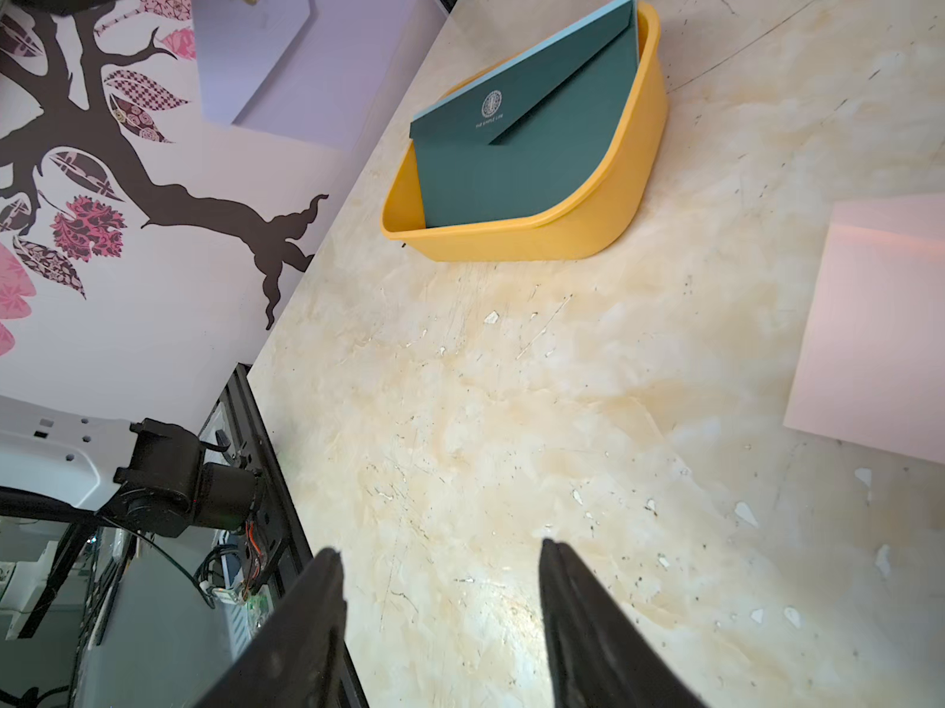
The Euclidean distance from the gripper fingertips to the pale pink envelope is 20.5 cm.
